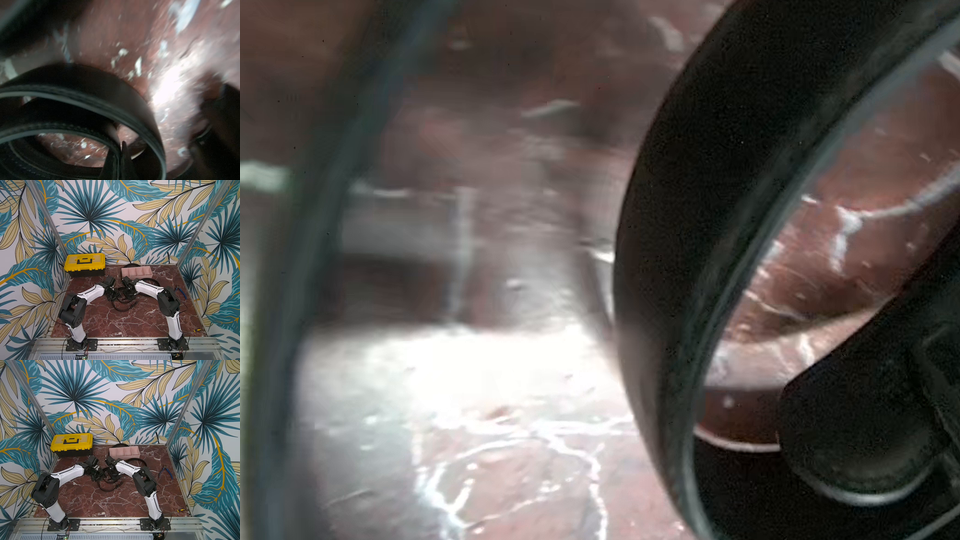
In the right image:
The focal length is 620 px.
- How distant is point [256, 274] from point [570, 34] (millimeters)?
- Estimated: 56 millimeters.
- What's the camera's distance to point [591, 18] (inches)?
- About 4.1 inches.
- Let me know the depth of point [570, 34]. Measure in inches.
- Maybe 4.1 inches.
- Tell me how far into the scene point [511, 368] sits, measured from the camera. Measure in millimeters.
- Estimated at 127 millimeters.
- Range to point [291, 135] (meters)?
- It's roughly 0.101 meters from the lens.
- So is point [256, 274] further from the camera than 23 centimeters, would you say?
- no
